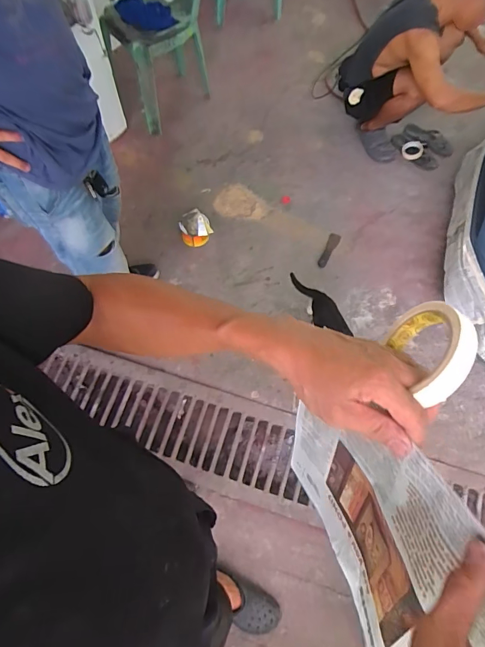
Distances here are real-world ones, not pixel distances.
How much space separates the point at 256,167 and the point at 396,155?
27.22 inches

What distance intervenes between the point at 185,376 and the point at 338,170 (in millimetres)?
1252

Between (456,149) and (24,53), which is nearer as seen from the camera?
(24,53)

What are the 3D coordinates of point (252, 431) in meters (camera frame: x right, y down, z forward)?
(0.038, 0.413, 1.541)

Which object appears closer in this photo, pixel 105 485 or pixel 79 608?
pixel 79 608

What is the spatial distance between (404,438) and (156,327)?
24.5 centimetres

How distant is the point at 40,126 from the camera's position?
0.866m

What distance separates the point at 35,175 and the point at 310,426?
82.7 cm

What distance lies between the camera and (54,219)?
1.008 metres

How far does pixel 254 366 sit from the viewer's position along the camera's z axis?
62.60 inches

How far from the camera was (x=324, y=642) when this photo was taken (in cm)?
119.2

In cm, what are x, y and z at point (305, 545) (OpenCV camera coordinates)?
(20.2, 70.6, 128.3)

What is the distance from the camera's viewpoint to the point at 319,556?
1.287 m

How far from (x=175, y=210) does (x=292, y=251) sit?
1.992 ft

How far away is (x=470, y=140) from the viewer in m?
2.111

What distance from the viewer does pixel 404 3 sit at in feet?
5.165

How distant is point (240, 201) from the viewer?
1.970 m

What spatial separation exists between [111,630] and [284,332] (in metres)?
0.249

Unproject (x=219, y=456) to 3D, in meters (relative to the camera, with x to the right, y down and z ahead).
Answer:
(-0.083, 0.486, 1.479)

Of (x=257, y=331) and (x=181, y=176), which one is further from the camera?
(x=181, y=176)

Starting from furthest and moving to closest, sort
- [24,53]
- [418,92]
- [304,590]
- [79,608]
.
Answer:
[418,92] > [304,590] > [24,53] > [79,608]

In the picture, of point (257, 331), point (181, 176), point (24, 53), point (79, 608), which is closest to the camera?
point (79, 608)

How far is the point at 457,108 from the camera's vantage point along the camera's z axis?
167.7cm
